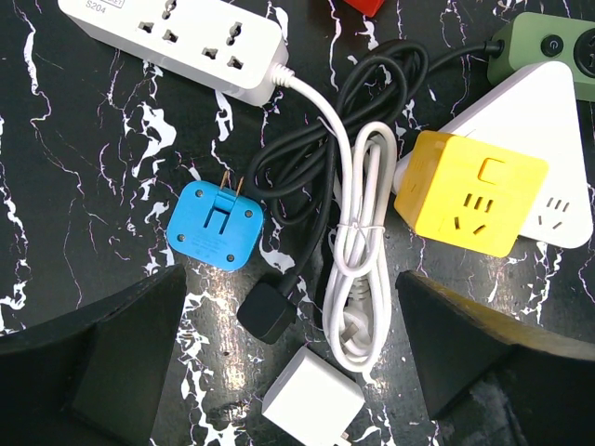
distance from camera to the black plug at (267,313) (centimeters)	25.8
depth order the yellow cube socket at (469,192) vs the white triangular socket at (548,139) - farther	white triangular socket
measured distance the white power strip at (178,38) to the white triangular socket at (548,139) (centimeters)	26.5
depth of the spot at pixel (351,89) (centimeters)	25.5
the white charger at (311,402) z-depth (centimeters)	26.0
the blue adapter at (216,226) camera depth (centimeters)	27.1
the white power strip at (178,38) depth from viewpoint (centimeters)	24.5
the spot at pixel (101,242) distance from lens (centimeters)	28.3
